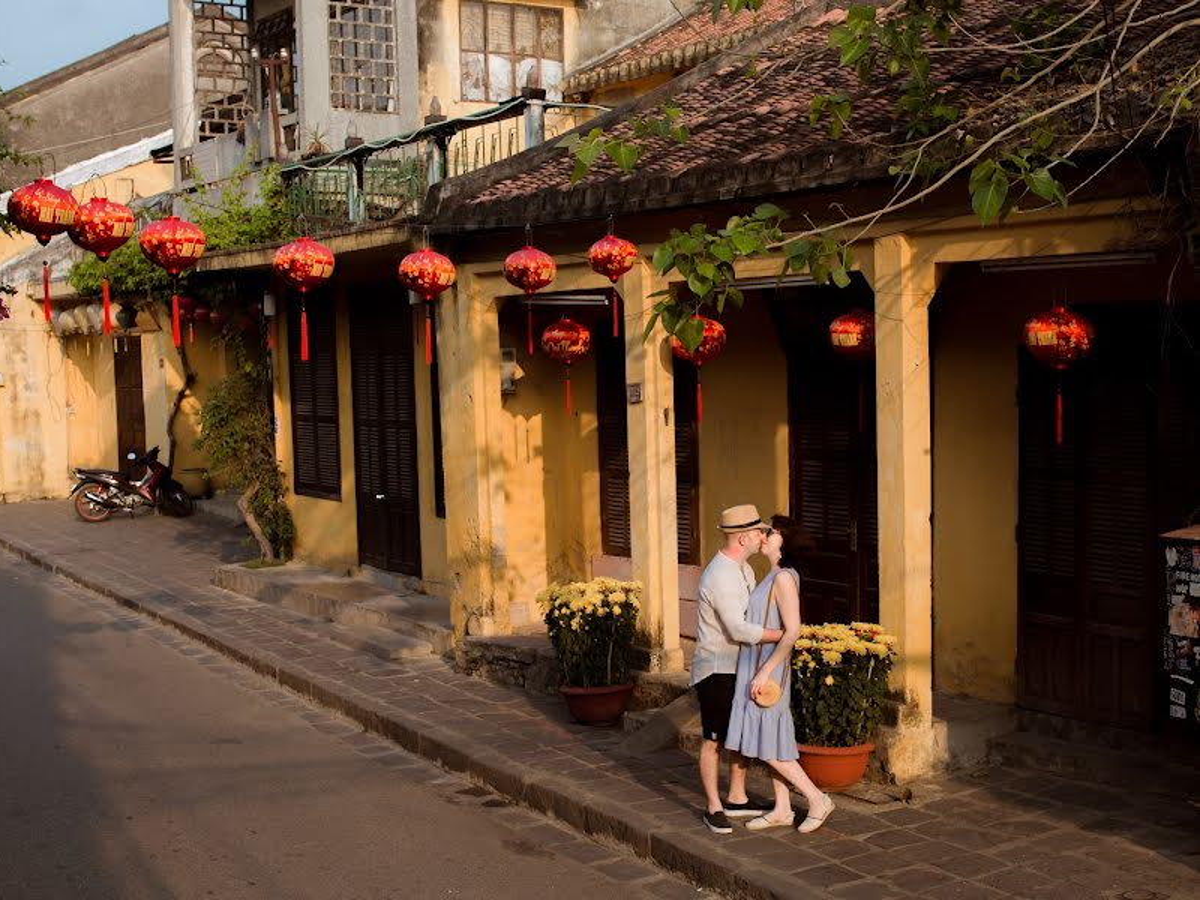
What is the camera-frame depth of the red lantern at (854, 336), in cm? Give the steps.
Edges: (828, 333), (874, 333)
Actual span across the view: about 29.9 cm
Apparent span = 874 - 828 = 46 px
Focal length: about 1410 px
Distance = focal length * actual span / apparent span = 1410 * 29.9 / 46 = 916.5 cm
